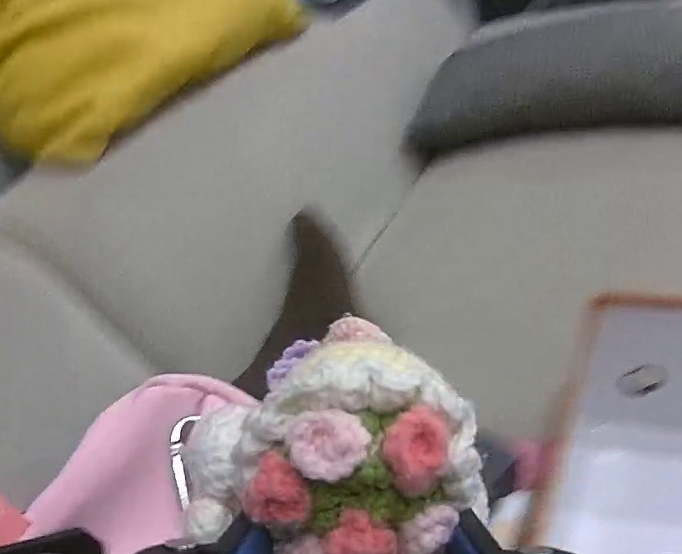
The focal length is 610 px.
Judging from the image, how far is point (61, 57) from point (290, 514) in mm? Answer in a sentence.

My estimate is 594mm.

i need the depth for point (290, 514)
(Unit: mm) Tell me briefly.

Somewhere near 102mm.

Point (503, 497): more than 500mm from the lens or not? True or false?

false

Determine whether point (154, 268) is located at a distance greater than 300mm from the camera. True or false?

true

Say the depth of point (573, 242). (Unit: mm) Tell me briefly.

About 545mm from the camera.

